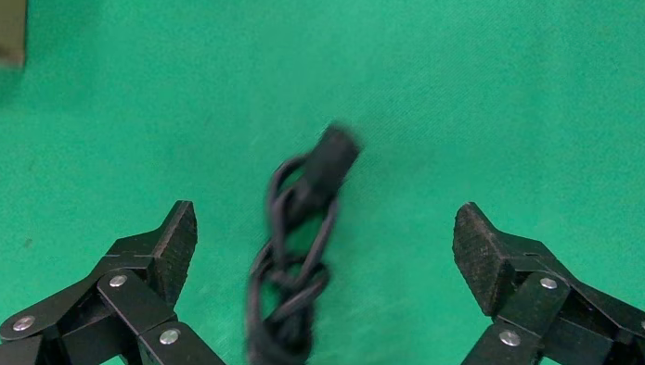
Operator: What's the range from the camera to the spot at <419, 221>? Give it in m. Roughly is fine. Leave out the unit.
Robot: 0.24
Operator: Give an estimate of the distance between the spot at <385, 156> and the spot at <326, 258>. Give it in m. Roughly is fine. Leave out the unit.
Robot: 0.07
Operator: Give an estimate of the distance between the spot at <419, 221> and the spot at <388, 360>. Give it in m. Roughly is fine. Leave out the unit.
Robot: 0.08
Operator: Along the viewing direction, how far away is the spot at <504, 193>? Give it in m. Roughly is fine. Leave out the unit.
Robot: 0.24
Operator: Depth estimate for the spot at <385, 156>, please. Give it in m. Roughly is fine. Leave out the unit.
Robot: 0.24
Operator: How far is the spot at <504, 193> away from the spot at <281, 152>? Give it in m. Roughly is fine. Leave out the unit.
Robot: 0.13
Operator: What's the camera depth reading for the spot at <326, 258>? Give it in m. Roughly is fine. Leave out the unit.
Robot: 0.23
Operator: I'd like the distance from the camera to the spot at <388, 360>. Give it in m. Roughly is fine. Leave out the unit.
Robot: 0.23
